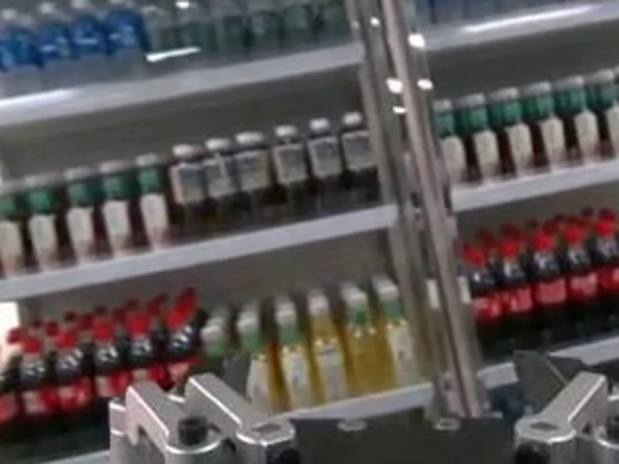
Input: Using depth, how far is point (120, 32) from point (14, 449), in meters? Digits only.
Output: 0.83
Input: Point (120, 32) is how far from the camera, in meters? Digits only.
Output: 1.30
Input: Estimate the distance between the camera and point (423, 364). Measure in meters. Digits only.
Output: 1.26
Input: Could you figure out which of point (366, 252) and point (456, 341) is farther away?
Output: point (366, 252)
Input: What depth does the camera see point (148, 83) at, in meters? Digits only.
Output: 1.27
